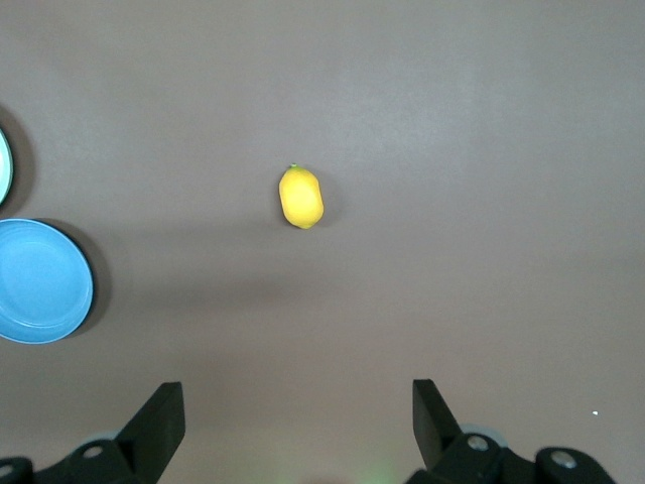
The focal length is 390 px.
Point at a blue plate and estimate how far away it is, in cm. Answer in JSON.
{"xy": [45, 274], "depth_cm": 60.0}
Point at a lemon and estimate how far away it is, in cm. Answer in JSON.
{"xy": [300, 197], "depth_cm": 52.9}
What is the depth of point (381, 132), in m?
0.569
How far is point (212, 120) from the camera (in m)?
0.566
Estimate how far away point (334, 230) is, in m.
0.598
